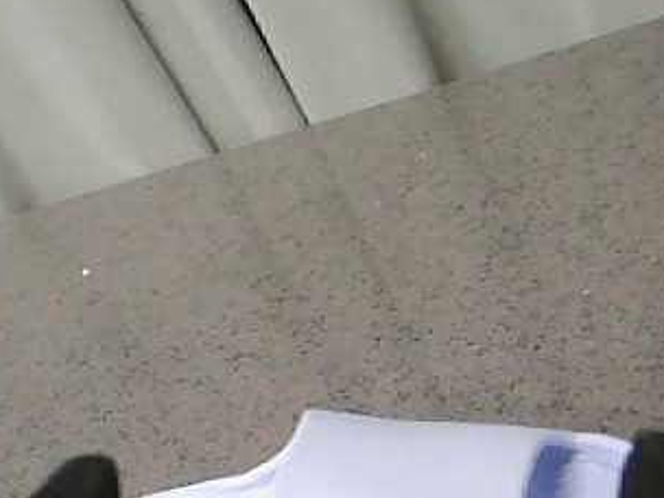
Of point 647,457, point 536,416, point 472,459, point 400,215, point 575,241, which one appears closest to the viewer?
point 647,457

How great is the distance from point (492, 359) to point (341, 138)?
0.928 ft

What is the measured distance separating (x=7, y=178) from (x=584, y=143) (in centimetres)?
46.8

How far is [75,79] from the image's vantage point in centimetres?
74.5

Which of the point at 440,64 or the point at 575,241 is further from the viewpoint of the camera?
the point at 440,64

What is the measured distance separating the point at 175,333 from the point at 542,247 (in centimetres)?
20.0

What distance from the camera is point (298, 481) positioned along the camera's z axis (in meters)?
0.319

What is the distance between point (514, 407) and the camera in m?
0.400

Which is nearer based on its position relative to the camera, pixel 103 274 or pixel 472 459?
pixel 472 459

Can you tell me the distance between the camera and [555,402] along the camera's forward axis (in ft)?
1.287

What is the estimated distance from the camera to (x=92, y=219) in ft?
2.460

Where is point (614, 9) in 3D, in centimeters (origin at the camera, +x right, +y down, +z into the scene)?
(17.0, -14.4, 63.6)

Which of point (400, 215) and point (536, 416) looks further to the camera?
point (400, 215)

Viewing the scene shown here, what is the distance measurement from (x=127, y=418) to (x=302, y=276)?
0.369 feet

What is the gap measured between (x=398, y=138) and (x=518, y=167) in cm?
11.1

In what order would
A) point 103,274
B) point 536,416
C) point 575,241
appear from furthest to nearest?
1. point 103,274
2. point 575,241
3. point 536,416

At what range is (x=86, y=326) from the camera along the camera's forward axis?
61.2 cm

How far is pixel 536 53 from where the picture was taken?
0.667 meters

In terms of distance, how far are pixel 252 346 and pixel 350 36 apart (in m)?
0.253

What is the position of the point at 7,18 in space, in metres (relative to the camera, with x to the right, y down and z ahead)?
(-0.221, -0.157, 0.738)

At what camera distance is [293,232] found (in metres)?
0.600

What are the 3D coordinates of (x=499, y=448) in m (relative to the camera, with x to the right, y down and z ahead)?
(0.051, 0.060, 0.323)

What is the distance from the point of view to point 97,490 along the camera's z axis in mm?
103
